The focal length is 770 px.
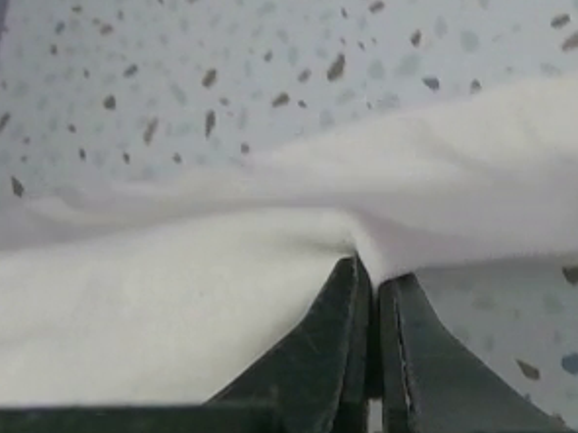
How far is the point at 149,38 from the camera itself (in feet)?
2.560

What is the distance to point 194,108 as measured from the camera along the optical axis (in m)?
0.719

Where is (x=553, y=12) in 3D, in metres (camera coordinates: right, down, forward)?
(0.189, -0.146, 0.527)

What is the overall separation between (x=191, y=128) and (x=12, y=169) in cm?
25.4

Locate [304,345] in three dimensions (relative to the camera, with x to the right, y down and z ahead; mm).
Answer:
(2, 16, 97)

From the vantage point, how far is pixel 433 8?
1.930 feet

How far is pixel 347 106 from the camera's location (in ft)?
2.024

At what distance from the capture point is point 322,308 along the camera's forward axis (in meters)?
0.111

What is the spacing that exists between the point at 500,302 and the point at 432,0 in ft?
0.801

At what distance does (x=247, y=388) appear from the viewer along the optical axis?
85 millimetres

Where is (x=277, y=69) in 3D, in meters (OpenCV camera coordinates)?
(-0.009, -0.128, 0.671)

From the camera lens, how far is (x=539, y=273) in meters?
0.495

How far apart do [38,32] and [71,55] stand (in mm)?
76

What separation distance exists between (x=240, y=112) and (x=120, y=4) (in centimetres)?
23.1

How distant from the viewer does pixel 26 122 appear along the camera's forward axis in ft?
2.847

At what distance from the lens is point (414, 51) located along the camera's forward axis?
591 millimetres
